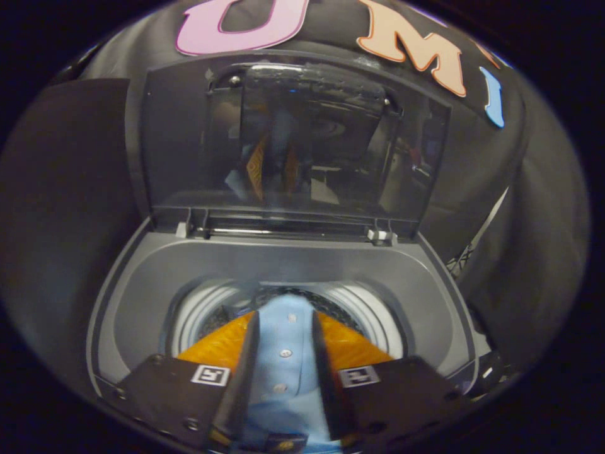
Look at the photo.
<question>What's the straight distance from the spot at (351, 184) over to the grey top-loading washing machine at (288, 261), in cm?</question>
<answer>12.7 centimetres</answer>
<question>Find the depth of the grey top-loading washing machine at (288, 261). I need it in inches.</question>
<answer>9.7 inches</answer>
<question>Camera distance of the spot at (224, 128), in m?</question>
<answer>0.166 metres</answer>
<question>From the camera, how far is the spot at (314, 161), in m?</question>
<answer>0.199 metres</answer>
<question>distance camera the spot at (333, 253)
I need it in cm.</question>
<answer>24.7 centimetres</answer>
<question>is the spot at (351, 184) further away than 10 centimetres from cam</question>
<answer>Yes</answer>
